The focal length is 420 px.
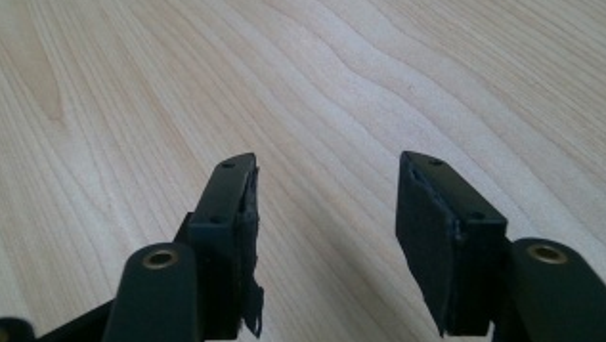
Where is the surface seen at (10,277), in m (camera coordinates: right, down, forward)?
(-0.104, 0.038, 0.146)

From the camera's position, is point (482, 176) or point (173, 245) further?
point (482, 176)

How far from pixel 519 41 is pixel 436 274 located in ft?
0.407

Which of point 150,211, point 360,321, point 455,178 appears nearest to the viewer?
point 455,178

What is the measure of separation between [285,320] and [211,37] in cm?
12.0

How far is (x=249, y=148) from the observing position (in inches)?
6.14

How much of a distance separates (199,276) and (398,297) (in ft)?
0.268

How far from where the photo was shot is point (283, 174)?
0.494ft

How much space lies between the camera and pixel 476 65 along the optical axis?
159 mm

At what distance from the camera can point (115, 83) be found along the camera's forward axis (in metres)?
0.174

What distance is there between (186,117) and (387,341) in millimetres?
108

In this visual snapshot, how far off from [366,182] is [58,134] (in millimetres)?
125

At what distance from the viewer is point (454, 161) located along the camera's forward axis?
14.6 cm

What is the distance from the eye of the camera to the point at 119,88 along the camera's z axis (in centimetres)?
17.2

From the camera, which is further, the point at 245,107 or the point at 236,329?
the point at 245,107

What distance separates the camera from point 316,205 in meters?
0.145

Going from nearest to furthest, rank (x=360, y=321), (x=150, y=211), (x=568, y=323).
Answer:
(x=568, y=323)
(x=360, y=321)
(x=150, y=211)

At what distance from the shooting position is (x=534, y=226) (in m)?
0.136

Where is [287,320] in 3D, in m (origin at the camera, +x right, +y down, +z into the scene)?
(-0.005, 0.047, 0.132)

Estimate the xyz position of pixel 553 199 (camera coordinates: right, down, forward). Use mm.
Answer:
(82, 9, 138)

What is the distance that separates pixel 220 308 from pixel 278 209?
0.074m

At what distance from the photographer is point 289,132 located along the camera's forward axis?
0.514 feet

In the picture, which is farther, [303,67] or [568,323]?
[303,67]
